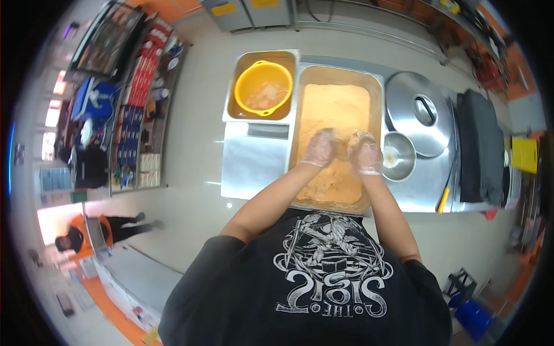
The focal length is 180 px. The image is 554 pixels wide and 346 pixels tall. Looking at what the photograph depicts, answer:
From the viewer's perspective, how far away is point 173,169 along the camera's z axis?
1788mm

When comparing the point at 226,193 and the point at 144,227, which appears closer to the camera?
the point at 226,193

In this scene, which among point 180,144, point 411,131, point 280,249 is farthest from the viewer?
point 180,144

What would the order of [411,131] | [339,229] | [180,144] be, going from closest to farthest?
1. [339,229]
2. [411,131]
3. [180,144]

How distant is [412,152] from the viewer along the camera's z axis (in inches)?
22.92

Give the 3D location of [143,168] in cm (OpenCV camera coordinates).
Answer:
(-144.4, -7.7, 144.3)

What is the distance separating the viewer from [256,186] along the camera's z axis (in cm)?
75.3

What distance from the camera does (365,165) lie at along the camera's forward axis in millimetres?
424

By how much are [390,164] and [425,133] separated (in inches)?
9.93

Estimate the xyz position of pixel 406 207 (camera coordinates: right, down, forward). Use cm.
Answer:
(57.4, 14.4, 65.1)

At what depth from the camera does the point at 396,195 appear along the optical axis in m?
0.665

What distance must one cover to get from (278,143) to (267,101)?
188mm

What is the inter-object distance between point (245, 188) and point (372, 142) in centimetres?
53.7

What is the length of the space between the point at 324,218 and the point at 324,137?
0.711ft

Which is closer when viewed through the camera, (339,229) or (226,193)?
(339,229)

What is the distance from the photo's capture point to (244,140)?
2.406ft

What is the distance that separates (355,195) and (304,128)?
0.340 m

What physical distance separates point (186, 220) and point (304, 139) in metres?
1.865

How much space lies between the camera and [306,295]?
190mm

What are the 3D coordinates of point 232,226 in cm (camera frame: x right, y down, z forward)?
(-11.7, 12.1, 40.0)

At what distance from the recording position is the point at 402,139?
1.975ft

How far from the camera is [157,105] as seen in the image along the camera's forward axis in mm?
1625

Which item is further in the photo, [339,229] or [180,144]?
[180,144]
